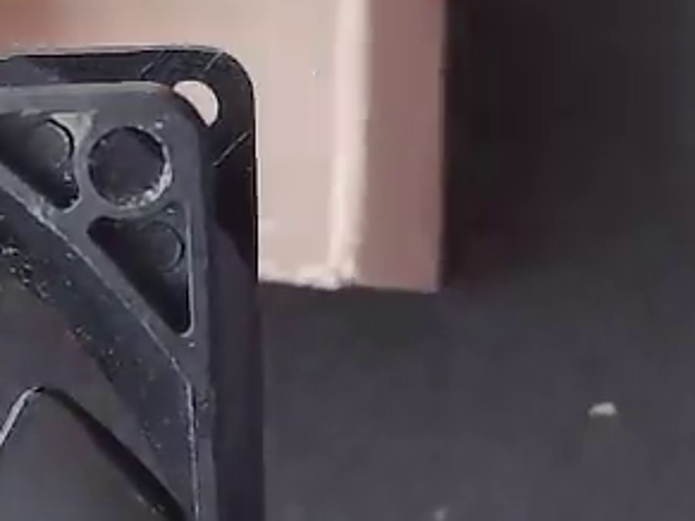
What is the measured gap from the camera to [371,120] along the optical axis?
0.848ft

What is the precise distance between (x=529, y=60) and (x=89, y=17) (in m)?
0.123

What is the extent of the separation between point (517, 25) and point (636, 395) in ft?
0.329

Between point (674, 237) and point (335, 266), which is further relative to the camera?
point (674, 237)

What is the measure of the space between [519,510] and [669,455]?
0.042m

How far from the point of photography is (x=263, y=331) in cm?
34.9

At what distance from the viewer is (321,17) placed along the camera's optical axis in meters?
0.344

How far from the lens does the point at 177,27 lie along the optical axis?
13.90 inches

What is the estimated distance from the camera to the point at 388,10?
10.75 inches

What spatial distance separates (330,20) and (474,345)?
0.093m

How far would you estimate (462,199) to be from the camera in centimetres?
33.8

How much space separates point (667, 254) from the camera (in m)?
0.325

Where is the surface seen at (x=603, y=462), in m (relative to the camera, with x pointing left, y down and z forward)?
(-0.065, 0.050, 0.325)

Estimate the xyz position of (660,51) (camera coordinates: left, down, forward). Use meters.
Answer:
(-0.082, -0.055, 0.328)

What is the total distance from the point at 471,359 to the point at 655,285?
0.170 ft

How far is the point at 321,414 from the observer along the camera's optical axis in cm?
34.4

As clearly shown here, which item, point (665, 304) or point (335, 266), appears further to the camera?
point (665, 304)

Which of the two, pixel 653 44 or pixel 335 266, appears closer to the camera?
pixel 335 266

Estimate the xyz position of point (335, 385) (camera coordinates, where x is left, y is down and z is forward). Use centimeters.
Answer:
(0.3, 3.3, 34.4)

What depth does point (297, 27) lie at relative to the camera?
0.345 meters

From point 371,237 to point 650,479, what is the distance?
11.2cm
